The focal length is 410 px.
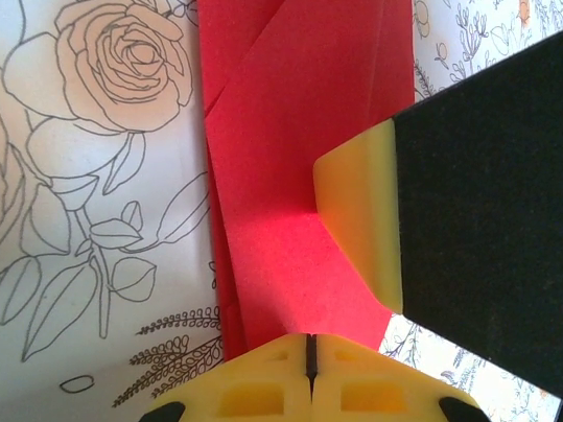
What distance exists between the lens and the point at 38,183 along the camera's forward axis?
0.071 m

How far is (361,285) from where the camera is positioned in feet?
0.411

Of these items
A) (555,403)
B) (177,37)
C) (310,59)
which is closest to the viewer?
(177,37)

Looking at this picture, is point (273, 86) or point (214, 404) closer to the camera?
point (214, 404)

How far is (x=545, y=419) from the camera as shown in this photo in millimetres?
287

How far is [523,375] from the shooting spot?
59 mm

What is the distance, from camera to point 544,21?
26.1 centimetres

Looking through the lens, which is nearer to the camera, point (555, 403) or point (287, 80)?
point (287, 80)

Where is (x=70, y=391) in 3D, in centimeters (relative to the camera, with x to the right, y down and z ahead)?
(-3.8, 3.2, 7.5)

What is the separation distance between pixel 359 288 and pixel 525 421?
21.7 cm

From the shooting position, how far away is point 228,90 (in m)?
0.094

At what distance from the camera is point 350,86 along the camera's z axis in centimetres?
12.0

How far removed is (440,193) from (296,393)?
0.129 feet

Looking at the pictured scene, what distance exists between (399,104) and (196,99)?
81 millimetres

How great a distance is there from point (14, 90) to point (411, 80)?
0.125 metres

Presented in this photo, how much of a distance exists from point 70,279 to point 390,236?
58 mm

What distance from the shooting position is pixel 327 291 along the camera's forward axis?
0.115 m

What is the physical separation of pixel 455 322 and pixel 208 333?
54 millimetres

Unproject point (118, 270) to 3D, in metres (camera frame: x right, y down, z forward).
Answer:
(-0.031, 0.011, 0.080)

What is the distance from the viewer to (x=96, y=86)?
0.076 metres

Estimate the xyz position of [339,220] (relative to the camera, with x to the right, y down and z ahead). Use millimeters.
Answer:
(13, 2, 92)

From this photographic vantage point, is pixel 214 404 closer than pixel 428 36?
Yes

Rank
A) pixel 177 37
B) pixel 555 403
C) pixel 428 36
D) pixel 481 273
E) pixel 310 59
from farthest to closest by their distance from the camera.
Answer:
pixel 555 403 → pixel 428 36 → pixel 310 59 → pixel 177 37 → pixel 481 273
